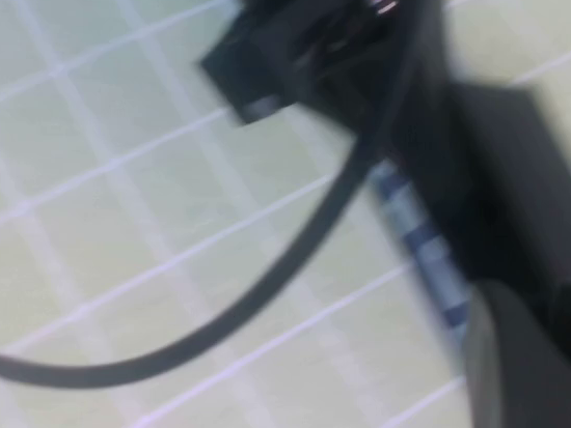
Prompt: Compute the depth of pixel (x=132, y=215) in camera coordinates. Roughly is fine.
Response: ~0.26 meters

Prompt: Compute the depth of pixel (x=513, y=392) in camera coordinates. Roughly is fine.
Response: ~0.07 meters

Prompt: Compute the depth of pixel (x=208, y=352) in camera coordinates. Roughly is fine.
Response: ~0.25 meters

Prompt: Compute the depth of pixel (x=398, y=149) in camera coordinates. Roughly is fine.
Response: ~0.22 meters

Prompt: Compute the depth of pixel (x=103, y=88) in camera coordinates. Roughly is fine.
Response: ~0.28 meters

